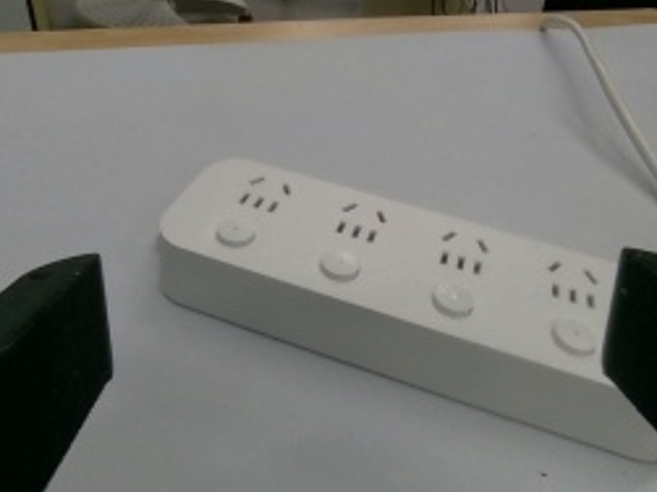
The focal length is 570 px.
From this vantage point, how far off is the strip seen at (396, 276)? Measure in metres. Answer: ~0.210 metres.
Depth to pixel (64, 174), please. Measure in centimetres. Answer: ~28.0 centimetres.
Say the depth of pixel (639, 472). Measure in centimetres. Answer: ~19.7 centimetres.
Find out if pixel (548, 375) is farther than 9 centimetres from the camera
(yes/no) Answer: Yes.
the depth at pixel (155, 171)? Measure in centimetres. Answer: ~29.1 centimetres.
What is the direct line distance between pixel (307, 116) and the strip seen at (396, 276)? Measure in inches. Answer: ~7.0 inches.
